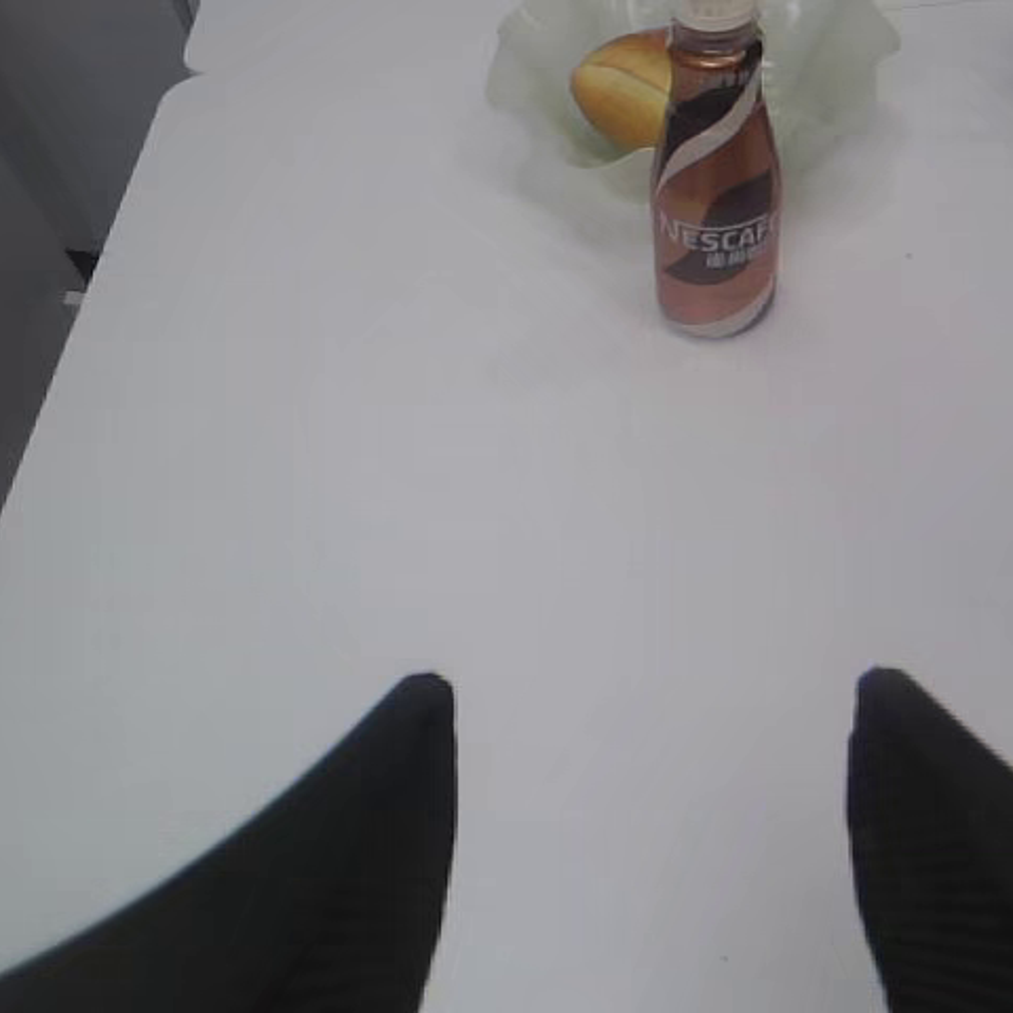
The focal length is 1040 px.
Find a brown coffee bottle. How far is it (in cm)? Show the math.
Location: (718, 169)
Endpoints: (655, 168), (779, 168)
Span in pixels = 779 - 655 = 124 px
Actual span ≈ 5.2 cm
Depth = focal length * actual span / span in pixels = 1040 * 5.2 / 124 = 43.6 cm
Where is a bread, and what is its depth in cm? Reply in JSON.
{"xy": [623, 79], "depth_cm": 54.1}
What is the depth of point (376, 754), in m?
0.096
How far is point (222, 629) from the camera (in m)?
0.410
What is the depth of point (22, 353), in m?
1.336
